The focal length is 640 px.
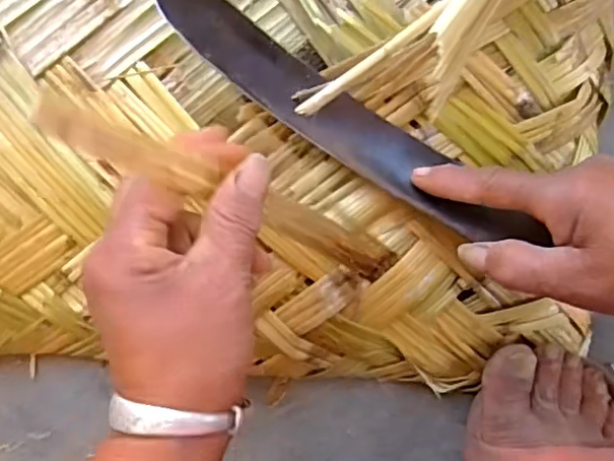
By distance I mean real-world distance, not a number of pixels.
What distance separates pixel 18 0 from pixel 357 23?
189 millimetres

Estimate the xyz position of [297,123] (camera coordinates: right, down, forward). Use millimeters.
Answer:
(-5, -58, 347)

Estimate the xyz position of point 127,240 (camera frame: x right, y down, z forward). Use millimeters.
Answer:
(-69, 4, 251)

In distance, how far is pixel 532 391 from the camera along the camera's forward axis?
37.8 centimetres

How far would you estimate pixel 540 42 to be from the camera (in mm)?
335

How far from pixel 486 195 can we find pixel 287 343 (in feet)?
0.471

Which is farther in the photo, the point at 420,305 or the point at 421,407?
the point at 421,407

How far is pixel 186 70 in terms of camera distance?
372 millimetres

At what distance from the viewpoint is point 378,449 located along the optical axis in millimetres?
413

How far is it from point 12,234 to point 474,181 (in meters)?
0.256

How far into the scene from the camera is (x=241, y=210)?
270 millimetres

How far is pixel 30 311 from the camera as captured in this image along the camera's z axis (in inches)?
14.80

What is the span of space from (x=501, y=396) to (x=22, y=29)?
34.6cm

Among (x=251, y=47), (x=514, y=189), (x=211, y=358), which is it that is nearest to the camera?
(x=211, y=358)

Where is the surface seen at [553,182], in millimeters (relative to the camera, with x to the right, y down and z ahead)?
(115, -23, 291)

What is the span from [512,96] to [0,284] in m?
0.304

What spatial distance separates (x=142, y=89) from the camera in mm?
367

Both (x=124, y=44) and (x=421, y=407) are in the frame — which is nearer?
(x=124, y=44)

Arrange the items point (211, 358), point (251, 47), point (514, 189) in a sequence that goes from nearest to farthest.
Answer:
point (211, 358) → point (514, 189) → point (251, 47)

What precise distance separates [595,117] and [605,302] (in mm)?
127

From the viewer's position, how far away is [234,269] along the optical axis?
0.257 m

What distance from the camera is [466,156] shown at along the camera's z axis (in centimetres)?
35.2
